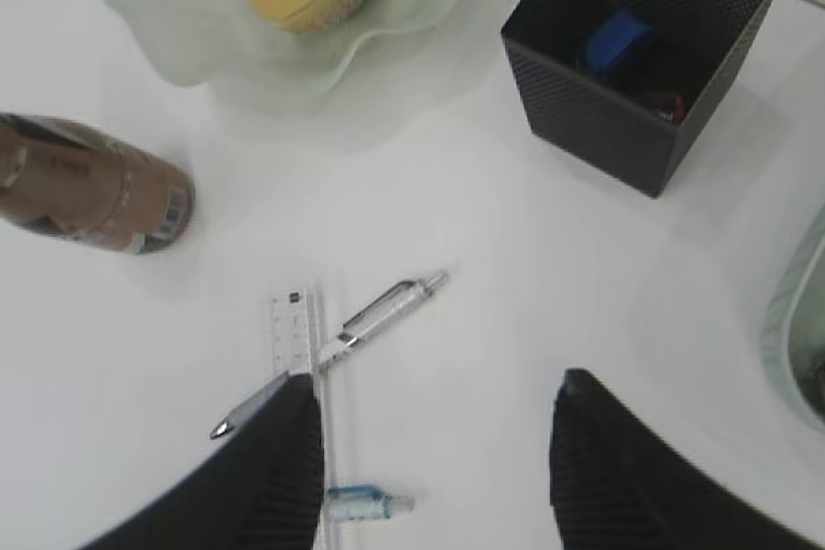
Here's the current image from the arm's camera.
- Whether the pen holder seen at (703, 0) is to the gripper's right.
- yes
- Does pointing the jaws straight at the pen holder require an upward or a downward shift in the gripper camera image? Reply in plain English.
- Shift up.
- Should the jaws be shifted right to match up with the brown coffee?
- no
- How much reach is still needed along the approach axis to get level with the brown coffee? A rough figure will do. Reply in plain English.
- Something like 19 cm.
